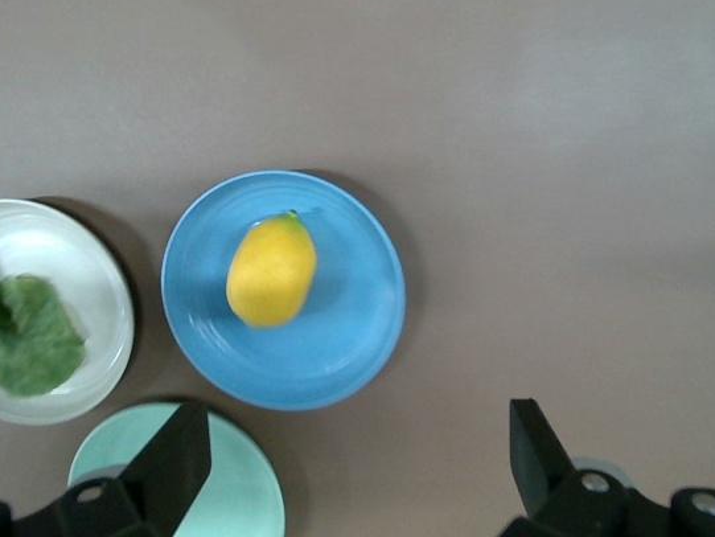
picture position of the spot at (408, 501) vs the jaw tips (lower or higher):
lower
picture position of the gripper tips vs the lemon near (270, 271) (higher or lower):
lower
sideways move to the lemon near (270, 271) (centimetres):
left: 7.5
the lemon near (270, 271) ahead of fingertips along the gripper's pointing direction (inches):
7.9
